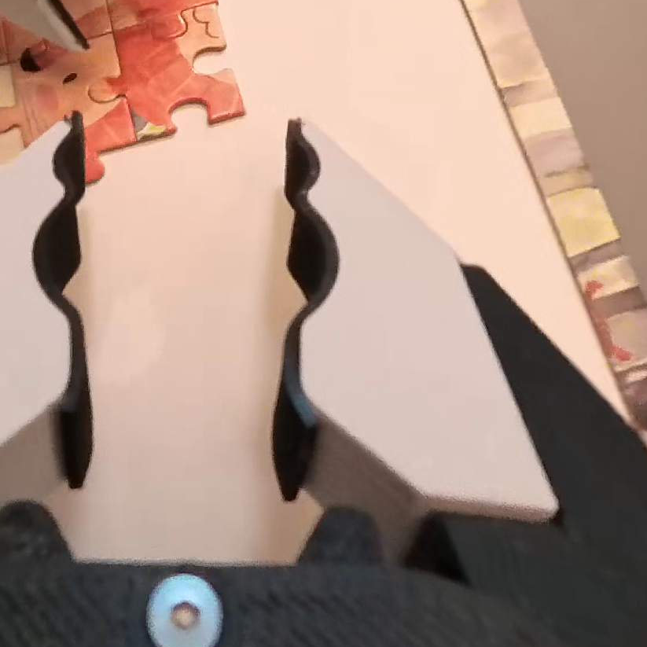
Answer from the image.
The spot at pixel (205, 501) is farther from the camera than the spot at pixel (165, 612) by 10.5 centimeters.
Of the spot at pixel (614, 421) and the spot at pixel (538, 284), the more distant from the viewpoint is the spot at pixel (538, 284).
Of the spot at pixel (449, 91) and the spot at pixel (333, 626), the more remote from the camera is the spot at pixel (449, 91).
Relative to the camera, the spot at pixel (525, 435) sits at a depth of 7.8 centimeters.
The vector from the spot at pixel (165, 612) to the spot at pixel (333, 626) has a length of 1.3 centimeters.
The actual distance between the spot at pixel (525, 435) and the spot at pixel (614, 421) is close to 1.1 centimeters.
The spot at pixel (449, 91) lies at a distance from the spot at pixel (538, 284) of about 5.2 centimeters.
